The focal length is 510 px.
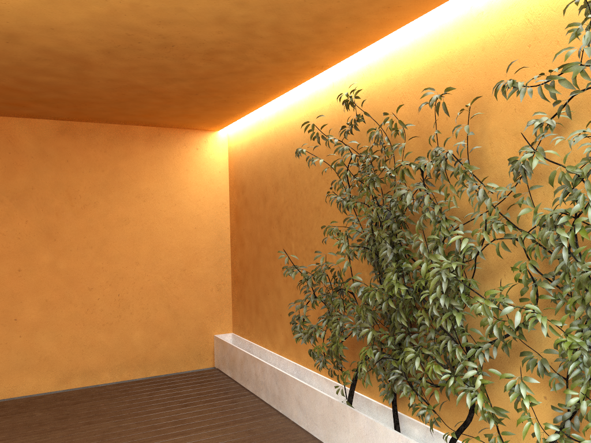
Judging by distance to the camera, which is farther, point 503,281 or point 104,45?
point 104,45

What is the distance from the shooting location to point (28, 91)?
4555 mm

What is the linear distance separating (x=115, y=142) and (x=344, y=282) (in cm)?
370

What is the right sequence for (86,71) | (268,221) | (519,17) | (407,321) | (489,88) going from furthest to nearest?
(268,221)
(86,71)
(407,321)
(489,88)
(519,17)

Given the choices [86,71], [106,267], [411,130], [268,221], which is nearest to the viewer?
[411,130]

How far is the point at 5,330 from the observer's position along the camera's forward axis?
214 inches

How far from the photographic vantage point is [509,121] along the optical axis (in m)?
2.74

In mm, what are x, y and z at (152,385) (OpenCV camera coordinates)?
(-1598, 1830, 5703)

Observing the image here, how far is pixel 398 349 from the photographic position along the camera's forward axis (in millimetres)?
3380

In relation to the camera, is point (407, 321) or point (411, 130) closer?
point (407, 321)

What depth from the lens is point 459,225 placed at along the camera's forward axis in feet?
9.43

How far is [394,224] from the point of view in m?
3.09

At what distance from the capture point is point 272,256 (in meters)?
5.46

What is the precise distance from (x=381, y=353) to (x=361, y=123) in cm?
177

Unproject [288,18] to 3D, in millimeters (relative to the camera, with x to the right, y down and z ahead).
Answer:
(-41, -1245, 3132)

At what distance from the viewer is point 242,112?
5564mm

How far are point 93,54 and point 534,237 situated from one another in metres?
3.14

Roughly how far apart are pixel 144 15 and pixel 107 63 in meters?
0.98

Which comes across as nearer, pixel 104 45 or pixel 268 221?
pixel 104 45

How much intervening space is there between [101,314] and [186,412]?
68.6 inches

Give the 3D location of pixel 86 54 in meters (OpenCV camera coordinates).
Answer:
(-1.50, -1.20, 3.67)

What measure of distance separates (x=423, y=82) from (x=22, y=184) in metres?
4.42

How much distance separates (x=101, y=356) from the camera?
19.2 feet
